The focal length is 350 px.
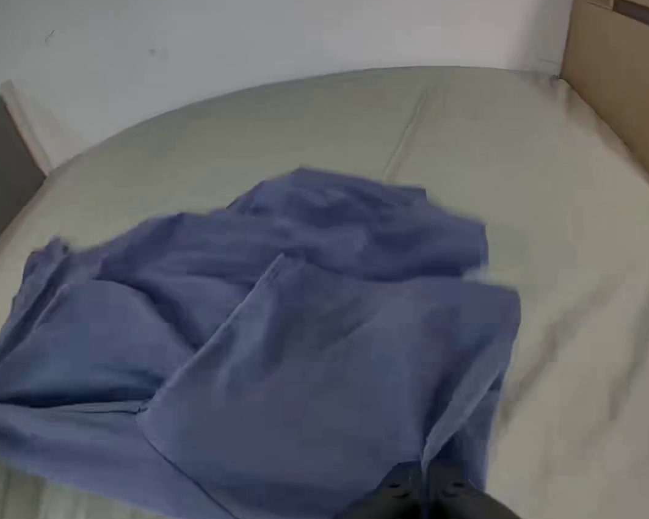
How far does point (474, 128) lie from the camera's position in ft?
1.405

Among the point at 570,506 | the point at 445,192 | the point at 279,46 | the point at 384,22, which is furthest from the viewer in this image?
the point at 279,46

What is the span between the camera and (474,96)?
0.517 meters

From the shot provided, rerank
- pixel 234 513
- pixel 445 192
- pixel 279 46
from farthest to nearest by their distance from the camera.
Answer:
1. pixel 279 46
2. pixel 445 192
3. pixel 234 513

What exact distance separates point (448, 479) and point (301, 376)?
0.133 m

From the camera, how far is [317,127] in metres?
0.502

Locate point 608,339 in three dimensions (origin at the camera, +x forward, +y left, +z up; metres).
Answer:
(0.186, -0.202, -0.051)

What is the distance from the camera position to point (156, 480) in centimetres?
18.6

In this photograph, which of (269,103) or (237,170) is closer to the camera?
(237,170)

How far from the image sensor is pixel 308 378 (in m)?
0.199

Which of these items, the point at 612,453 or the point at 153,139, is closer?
the point at 612,453

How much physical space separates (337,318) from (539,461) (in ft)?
0.510

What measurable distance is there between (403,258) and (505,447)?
0.511ft

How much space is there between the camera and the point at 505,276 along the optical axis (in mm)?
245

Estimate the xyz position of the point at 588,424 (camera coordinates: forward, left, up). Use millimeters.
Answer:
(152, -159, -99)

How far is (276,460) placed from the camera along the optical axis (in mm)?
169

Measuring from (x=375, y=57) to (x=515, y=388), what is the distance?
73.7 cm

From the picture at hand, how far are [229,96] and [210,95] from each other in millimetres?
85

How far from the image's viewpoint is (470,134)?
41.6 cm

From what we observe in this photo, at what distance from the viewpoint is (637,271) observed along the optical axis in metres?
0.218

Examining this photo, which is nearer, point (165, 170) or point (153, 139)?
point (165, 170)

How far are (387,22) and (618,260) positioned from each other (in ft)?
2.173

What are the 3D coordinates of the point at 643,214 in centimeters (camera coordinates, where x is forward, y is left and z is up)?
(26.5, -33.5, 6.8)
